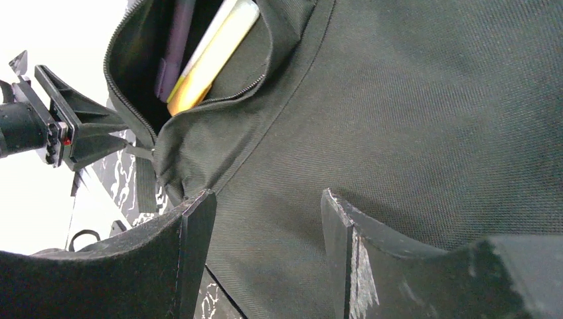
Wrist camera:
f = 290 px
range to the yellow-white marker at (213,54): 23 cm
range to the spot at (370,94): 16 cm
range to the purple pen at (174,46): 26 cm
range to the spot at (511,60): 12 cm
range to the spot at (144,27): 24 cm
